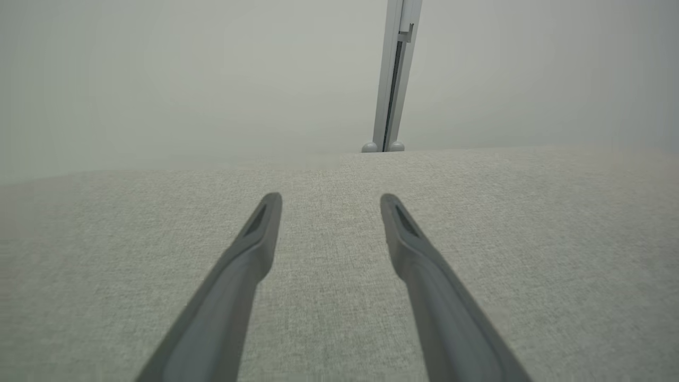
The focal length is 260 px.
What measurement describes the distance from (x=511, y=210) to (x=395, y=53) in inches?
17.31

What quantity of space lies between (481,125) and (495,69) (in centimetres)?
13.5

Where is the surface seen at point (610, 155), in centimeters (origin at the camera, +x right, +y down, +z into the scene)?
(39.0, -3.7, 35.5)

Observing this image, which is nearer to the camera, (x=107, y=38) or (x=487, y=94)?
(x=107, y=38)

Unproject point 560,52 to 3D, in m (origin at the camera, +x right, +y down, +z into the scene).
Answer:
(0.512, -0.299, 0.578)

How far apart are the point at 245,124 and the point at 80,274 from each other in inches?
18.09

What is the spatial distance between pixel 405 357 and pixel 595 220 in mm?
224

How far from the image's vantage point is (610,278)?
0.173 meters

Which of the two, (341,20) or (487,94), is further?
(487,94)

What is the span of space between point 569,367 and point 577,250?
4.03 inches

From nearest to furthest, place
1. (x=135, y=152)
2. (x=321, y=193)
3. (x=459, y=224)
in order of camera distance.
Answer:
(x=459, y=224) → (x=321, y=193) → (x=135, y=152)

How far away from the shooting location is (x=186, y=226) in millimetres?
215

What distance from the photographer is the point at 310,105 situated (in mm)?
584

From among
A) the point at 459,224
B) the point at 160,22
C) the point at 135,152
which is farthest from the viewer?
the point at 135,152

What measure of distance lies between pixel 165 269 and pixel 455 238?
216mm

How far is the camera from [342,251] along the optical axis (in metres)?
0.192

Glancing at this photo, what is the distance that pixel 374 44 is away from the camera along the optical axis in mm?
532

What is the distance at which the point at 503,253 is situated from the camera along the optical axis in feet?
0.629

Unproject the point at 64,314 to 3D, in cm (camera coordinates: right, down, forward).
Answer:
(-16.9, 8.2, 14.8)

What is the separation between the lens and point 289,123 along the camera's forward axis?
60.0 centimetres

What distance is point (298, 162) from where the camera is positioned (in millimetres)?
321

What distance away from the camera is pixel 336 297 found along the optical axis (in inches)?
6.37
